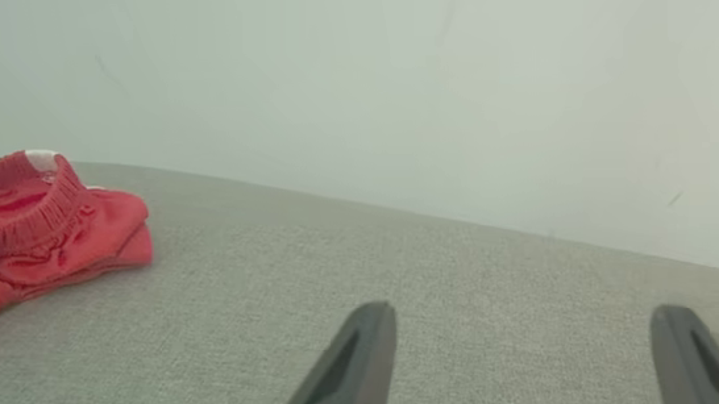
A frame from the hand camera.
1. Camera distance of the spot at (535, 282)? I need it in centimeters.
40.1
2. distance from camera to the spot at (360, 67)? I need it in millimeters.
676
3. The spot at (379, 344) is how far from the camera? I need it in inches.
3.8
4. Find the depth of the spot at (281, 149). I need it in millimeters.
716
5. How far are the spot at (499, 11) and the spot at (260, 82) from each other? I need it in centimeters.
24.9
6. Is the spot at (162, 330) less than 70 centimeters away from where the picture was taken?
yes
